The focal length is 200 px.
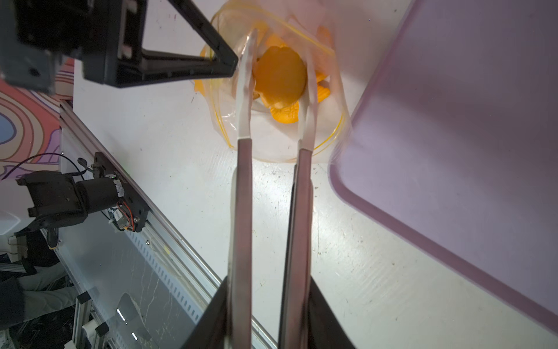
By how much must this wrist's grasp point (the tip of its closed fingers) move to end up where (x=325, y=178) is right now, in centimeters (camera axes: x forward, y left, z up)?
(12.4, -6.0, 4.6)

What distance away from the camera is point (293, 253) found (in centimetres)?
8.9

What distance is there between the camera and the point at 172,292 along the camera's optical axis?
0.392m

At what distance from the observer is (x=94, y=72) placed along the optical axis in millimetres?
107

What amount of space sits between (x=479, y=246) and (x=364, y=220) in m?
0.089

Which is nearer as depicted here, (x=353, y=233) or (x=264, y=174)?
(x=353, y=233)

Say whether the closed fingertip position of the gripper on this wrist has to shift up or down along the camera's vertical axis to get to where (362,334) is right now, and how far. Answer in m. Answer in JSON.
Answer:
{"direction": "down", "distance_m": 0.123}

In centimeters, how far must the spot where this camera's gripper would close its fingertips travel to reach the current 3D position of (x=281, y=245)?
17.0

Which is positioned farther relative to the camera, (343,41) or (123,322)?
(123,322)

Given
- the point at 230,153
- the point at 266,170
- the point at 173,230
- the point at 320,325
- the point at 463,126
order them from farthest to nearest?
the point at 173,230 > the point at 230,153 > the point at 266,170 > the point at 463,126 > the point at 320,325

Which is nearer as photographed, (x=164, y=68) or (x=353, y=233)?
(x=164, y=68)

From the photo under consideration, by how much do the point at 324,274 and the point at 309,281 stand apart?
6.82 inches

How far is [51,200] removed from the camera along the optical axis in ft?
1.038

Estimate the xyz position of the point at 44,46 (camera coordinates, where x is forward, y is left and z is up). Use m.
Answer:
(0.082, 0.096, 0.050)

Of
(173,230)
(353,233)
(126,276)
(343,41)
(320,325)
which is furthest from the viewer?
(126,276)

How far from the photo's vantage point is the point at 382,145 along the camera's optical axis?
18.9cm

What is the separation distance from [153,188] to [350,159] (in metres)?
0.352

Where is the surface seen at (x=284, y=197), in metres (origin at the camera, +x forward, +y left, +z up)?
(0.247, -0.018, -0.028)

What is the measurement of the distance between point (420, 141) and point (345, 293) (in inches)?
6.83

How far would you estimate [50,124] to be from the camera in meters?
0.520

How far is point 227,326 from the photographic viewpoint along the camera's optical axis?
7.0cm

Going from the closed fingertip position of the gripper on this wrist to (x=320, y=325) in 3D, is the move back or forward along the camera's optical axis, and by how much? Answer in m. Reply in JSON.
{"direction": "back", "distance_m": 0.030}

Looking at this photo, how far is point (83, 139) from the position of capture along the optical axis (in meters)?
0.478

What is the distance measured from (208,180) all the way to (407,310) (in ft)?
0.940

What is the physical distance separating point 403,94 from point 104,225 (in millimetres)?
654

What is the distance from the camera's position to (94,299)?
0.602 metres

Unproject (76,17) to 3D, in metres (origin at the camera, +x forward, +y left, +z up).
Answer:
(0.100, 0.100, 0.075)
